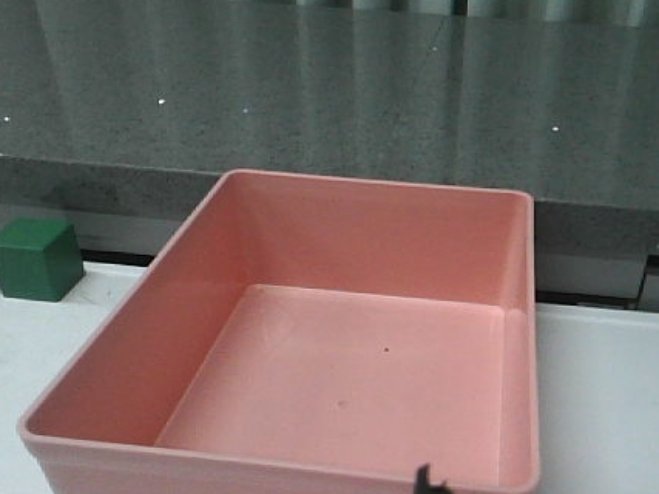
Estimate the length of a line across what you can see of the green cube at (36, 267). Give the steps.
Physical size ≈ 6.5 cm
Edge pixels: (36, 219), (36, 298)
Apparent size = 298 − 219 = 79 px
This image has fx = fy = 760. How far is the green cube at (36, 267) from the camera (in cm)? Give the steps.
Depth = focal length × physical size / apparent size = 760 × 6.5 / 79 = 62.5 cm
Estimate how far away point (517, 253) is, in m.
0.571
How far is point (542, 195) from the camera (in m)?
0.599
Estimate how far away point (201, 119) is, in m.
0.715
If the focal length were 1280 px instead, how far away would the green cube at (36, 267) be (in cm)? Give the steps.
Depth = focal length × physical size / apparent size = 1280 × 6.5 / 79 = 105.3 cm
